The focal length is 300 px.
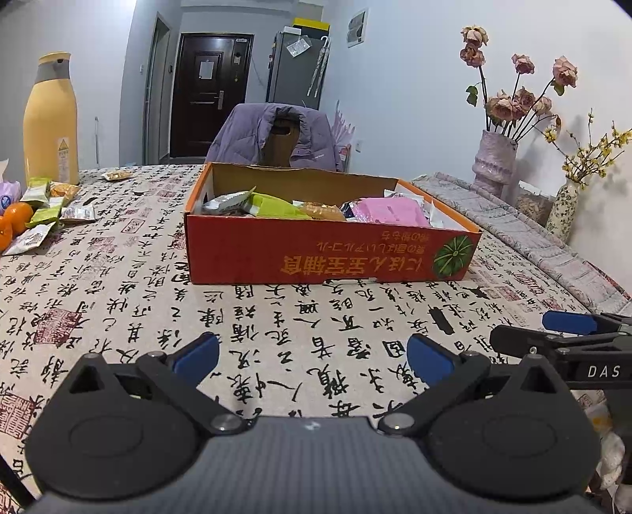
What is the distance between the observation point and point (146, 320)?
0.21m

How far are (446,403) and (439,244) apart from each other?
0.884 ft

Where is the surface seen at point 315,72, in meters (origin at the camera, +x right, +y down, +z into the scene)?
(0.025, -2.047, 2.685)

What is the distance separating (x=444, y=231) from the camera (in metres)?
0.30

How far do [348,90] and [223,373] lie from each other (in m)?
2.51

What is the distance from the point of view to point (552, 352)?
0.389 feet

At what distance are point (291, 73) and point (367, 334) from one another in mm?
3187

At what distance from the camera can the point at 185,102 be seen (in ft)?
12.56

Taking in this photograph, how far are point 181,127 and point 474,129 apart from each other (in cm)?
440.3

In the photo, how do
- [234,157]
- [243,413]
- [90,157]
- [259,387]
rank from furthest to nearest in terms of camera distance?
[90,157] > [234,157] > [259,387] > [243,413]

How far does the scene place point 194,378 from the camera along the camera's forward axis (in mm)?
105

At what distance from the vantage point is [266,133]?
1.19 m

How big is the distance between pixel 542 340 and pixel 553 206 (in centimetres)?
70.7

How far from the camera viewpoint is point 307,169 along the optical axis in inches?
18.00

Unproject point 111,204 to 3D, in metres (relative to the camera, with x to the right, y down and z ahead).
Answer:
(-0.341, -0.100, 0.409)

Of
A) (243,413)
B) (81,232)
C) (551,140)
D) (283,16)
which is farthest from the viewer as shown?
(283,16)

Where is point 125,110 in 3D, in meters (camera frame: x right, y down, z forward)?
(-1.799, -1.464, 2.129)

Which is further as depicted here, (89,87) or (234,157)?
(89,87)

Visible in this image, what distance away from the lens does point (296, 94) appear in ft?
9.14

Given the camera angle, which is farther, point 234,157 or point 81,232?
point 234,157

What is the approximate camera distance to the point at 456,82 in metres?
1.02

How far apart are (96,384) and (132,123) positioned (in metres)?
3.28

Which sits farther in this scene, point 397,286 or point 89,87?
point 89,87
